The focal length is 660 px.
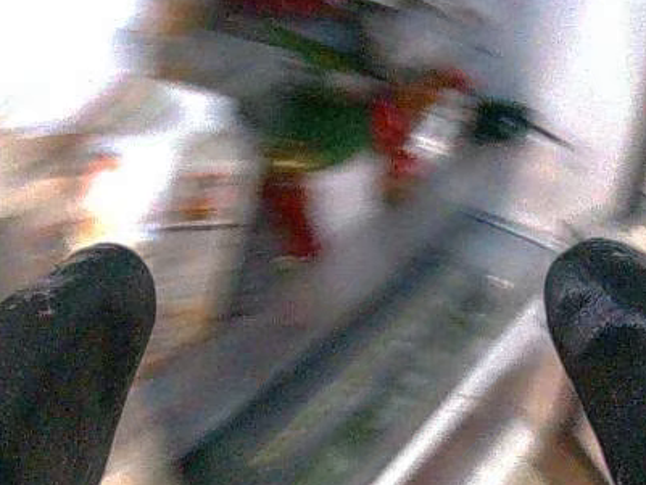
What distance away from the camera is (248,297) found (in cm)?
45.4

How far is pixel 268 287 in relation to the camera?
47.1 cm

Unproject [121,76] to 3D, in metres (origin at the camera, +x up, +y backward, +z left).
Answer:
(0.090, -0.359, 0.110)

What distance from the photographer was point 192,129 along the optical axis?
1.181 ft

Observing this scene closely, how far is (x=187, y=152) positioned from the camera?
36.3 centimetres

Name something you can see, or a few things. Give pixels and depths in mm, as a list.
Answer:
- crisper drawer (356, 427): 529 mm

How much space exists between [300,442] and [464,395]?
0.465 feet

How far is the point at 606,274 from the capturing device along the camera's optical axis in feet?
0.285

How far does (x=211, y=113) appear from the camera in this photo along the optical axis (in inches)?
14.62

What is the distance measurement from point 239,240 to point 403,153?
17.3 centimetres

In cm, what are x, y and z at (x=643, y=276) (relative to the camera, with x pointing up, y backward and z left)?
(-0.4, -8.3, -4.0)

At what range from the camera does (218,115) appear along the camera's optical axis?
0.378 m

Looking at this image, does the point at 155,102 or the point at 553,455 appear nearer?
the point at 155,102

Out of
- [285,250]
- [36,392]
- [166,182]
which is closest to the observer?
[36,392]

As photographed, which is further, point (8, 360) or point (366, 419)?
point (366, 419)

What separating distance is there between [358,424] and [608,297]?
470 millimetres

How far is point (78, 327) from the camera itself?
0.074 m

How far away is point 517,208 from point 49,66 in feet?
1.652
